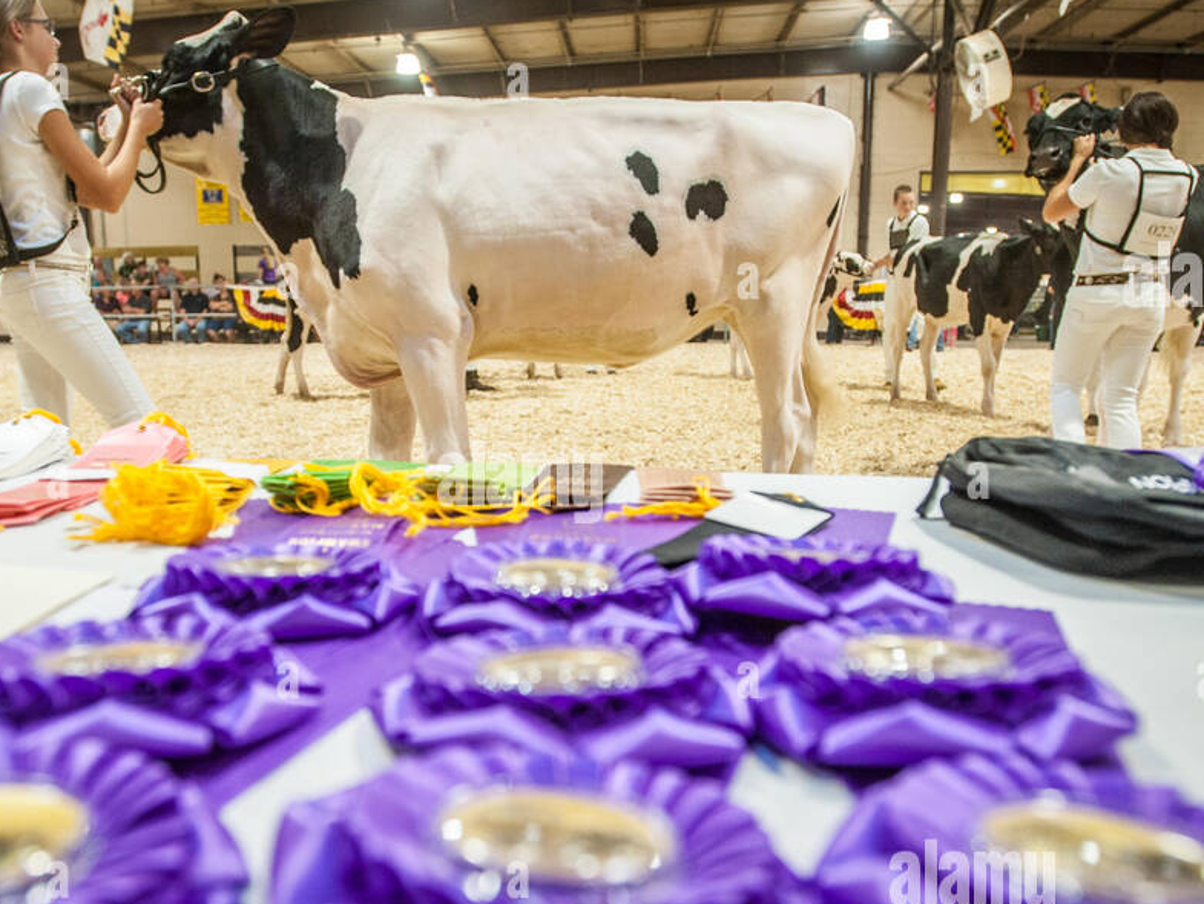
What is the distance between the camera and the girl's white t-shirt @ column 29, row 172?
approximately 3.59m

